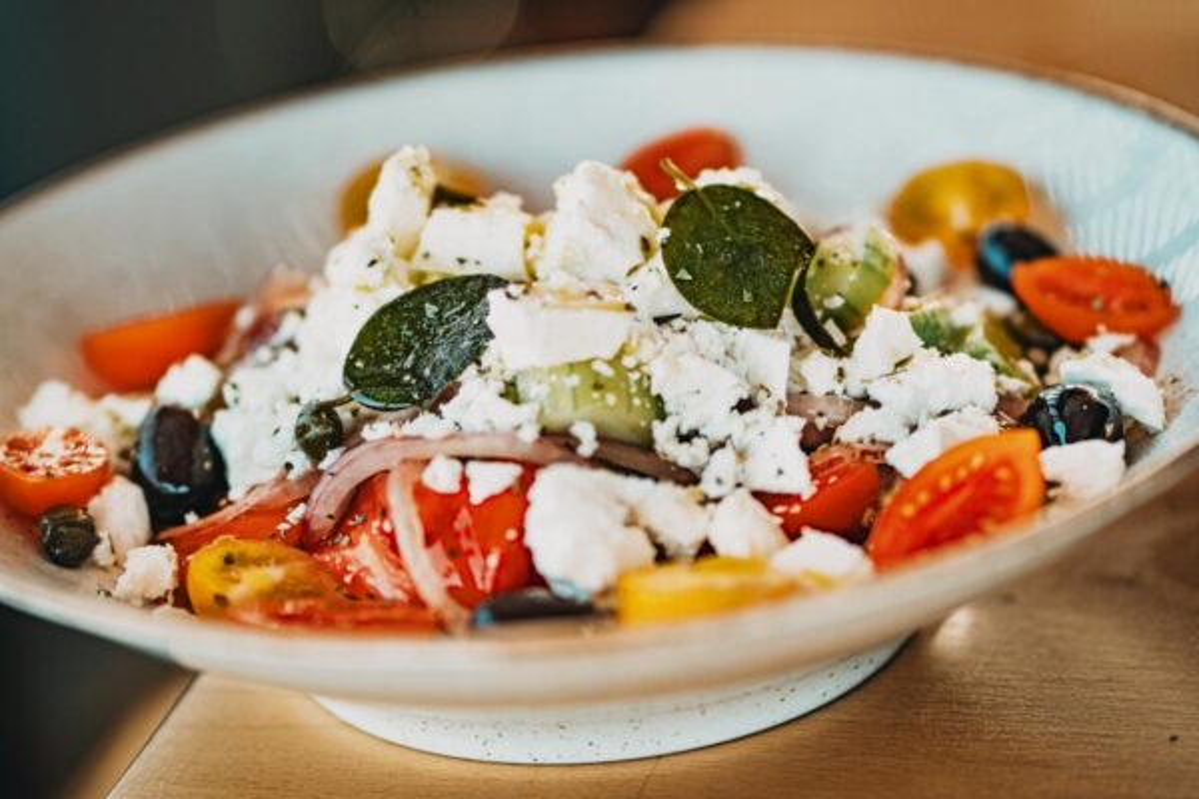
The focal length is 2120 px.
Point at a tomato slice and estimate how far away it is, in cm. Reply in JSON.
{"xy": [962, 496], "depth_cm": 37.2}
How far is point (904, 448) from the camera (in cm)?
38.8
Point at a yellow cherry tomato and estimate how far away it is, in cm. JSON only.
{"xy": [698, 588], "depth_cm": 34.0}
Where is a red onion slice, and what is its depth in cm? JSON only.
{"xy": [418, 546], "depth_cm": 38.4}
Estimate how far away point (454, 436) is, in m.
0.393
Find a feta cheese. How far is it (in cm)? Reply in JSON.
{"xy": [552, 330], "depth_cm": 39.2}
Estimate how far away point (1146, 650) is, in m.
0.406
